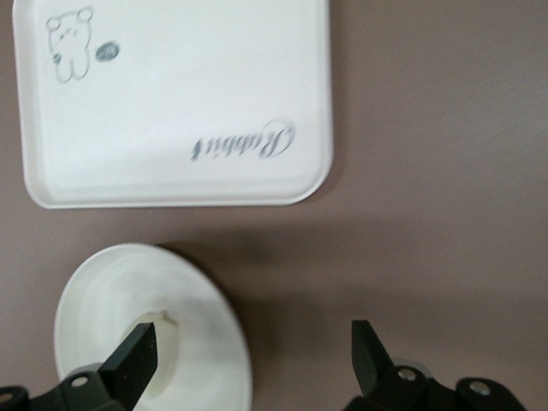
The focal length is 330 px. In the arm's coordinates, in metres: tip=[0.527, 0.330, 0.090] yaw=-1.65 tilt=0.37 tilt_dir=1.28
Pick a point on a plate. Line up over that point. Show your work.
Plate: at (107, 300)
Where the gripper would land: (304, 281)
Error right in the picture ≈ -0.189 m
Error up in the picture ≈ -0.032 m
Picture right, in the arm's axes = (cos(yaw), sin(yaw)) = (cos(-1.65), sin(-1.65)) = (-0.079, -0.997)
Picture up, in the arm's axes = (-sin(yaw), cos(yaw)) = (0.997, -0.079)
Move = error right · picture right + error up · picture up = -0.189 · (-0.079, -0.997) + (-0.032) · (0.997, -0.079) = (-0.017, 0.191) m
Target = tip + move = (0.527, 0.330) + (-0.017, 0.191) = (0.510, 0.521) m
Length of the move = √((-0.017)² + 0.191²) = 0.192 m
Lined up already (within 0.02 m)? 0.192 ≥ 0.02, so no
